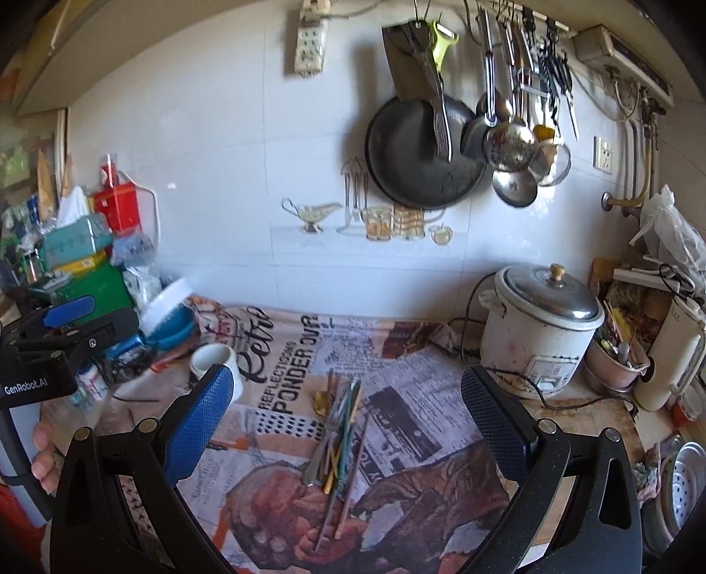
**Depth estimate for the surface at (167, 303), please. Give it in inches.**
20.5 in

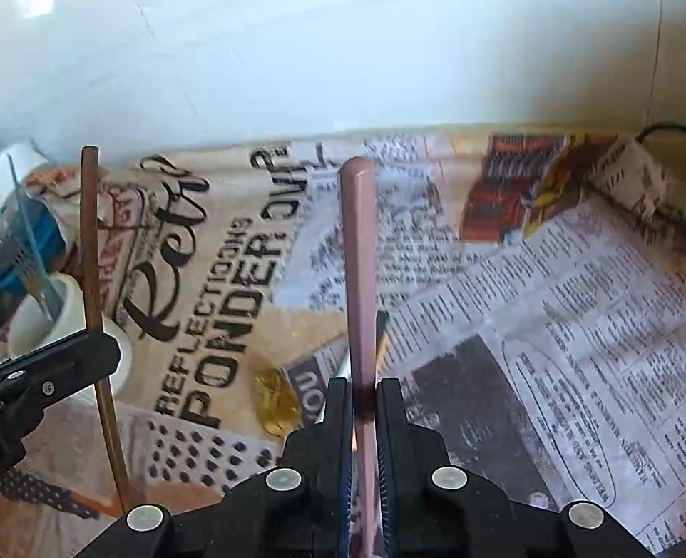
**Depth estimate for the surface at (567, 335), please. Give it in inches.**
10.6 in

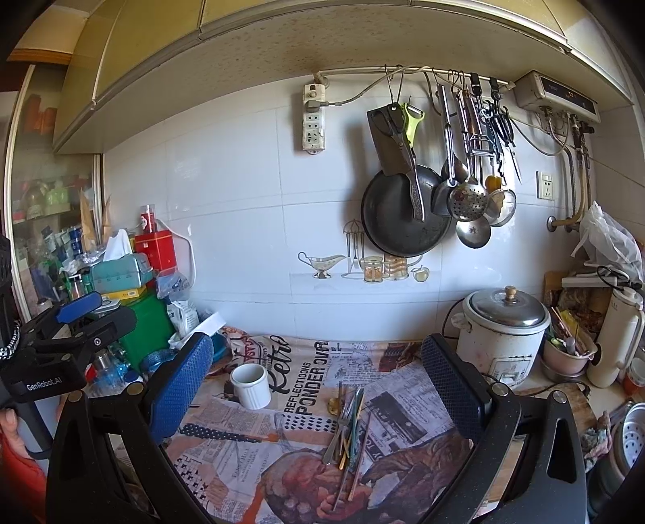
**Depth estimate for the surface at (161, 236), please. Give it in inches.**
28.0 in

